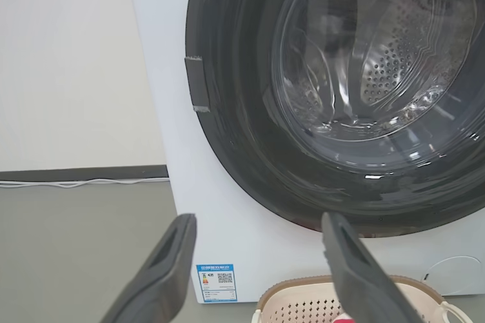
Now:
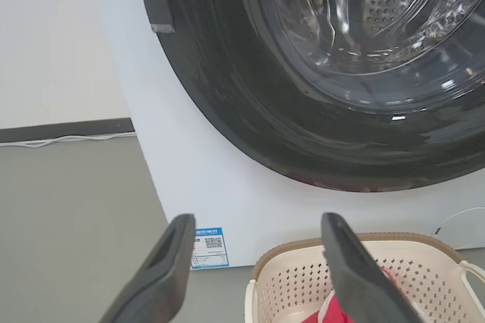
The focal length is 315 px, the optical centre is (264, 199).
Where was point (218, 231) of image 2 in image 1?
[230, 267]
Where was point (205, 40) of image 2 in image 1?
[231, 116]
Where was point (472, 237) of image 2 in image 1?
[459, 284]
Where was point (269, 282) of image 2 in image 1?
[273, 315]
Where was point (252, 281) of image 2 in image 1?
[257, 311]
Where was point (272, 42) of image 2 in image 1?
[282, 117]
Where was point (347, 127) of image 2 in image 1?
[340, 184]
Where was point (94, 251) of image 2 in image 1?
[115, 283]
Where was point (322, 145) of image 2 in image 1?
[320, 197]
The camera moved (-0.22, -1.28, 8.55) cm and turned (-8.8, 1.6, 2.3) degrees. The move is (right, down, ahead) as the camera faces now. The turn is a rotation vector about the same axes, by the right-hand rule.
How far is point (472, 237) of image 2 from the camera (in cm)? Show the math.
In image 1: (459, 284)
Lens distortion: small
Corrected for the turn = (459, 284) rotated by (8.8, -1.6, -2.3) degrees = (444, 226)
Parallax in x = 444 − 472 = -28 px
Pixels from centre = 444 − 264 = 180 px
Depth = (focal length × move right − pixels from centre × move ahead) / parallax = (315 × (-0.22) − 180 × 8.55) / (-28) = (-69.3 − 1539) / (-28) = -1608.3 / (-28) = 57.4 cm
